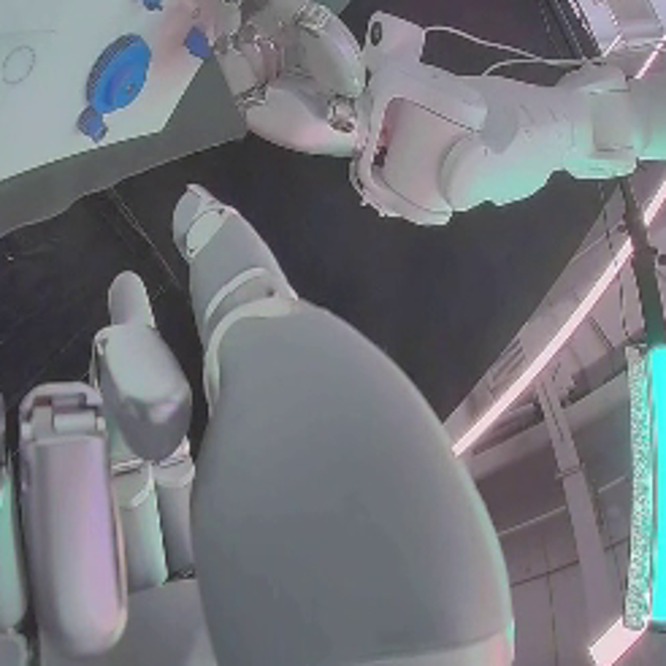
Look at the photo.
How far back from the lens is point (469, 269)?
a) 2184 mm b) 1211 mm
b

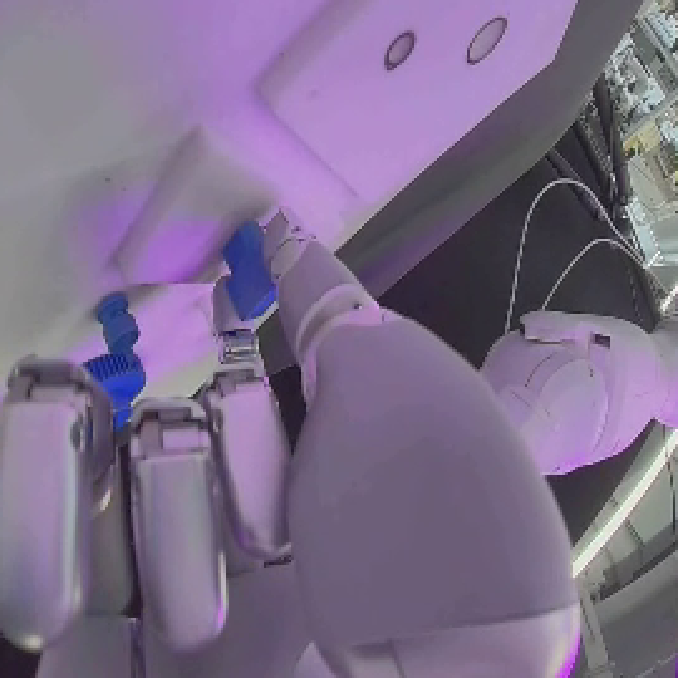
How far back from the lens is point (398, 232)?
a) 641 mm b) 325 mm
b

